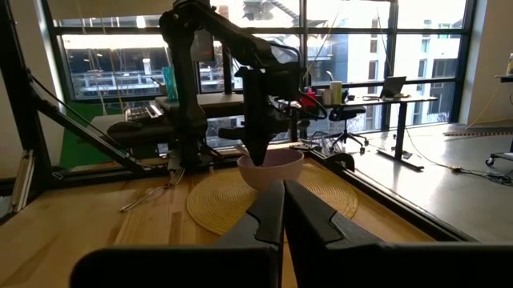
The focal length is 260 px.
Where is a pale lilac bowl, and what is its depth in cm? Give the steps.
Location: (282, 167)
Edge pixels: (241, 175), (302, 162)
Span in the image = √((302 − 241)² + (175 − 162)²) = 62 px
True span ≈ 13.0 cm
Depth = focal length × true span / span in the image = 260 × 13.0 / 62 = 54.5 cm
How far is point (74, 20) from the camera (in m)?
2.90
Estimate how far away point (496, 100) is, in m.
4.37
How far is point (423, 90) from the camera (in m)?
4.25
